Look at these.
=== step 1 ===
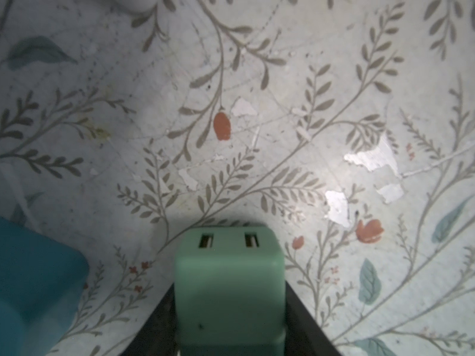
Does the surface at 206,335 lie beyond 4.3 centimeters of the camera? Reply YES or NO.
YES.
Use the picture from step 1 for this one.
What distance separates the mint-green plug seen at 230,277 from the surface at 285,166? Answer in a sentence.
I'd say 4.7 centimeters.
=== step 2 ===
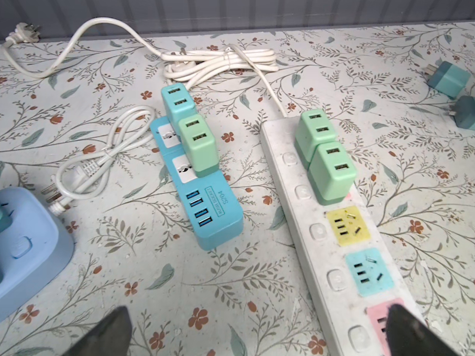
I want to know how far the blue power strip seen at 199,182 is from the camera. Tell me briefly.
Maybe 27.0 centimeters.
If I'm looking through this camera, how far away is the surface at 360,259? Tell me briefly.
22.5 centimeters or so.
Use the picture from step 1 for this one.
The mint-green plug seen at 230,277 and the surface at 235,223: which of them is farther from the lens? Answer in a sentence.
The surface at 235,223 is further away.
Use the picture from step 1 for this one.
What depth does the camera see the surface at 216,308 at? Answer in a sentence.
The surface at 216,308 sits about 7.0 centimeters away.
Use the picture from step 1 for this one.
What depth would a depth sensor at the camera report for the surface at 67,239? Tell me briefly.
Estimated at 9.1 centimeters.
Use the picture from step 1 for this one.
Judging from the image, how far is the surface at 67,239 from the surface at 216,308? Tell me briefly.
About 7.8 centimeters apart.
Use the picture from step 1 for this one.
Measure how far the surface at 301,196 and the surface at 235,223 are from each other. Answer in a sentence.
My estimate is 3.1 centimeters.
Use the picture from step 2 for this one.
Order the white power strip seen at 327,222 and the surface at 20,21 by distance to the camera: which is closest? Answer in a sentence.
The closer one is the white power strip seen at 327,222.
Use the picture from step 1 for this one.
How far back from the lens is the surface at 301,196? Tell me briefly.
Approximately 9.0 centimeters.
